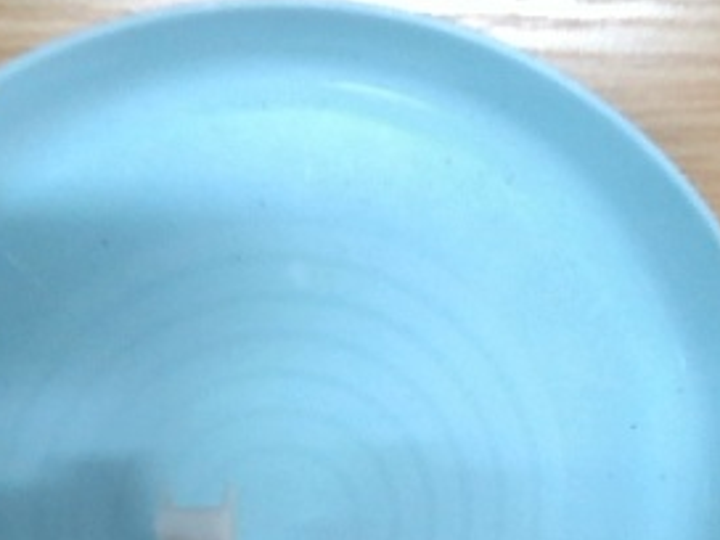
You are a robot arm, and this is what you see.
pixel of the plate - [289, 353]
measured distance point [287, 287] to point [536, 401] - 51 mm.
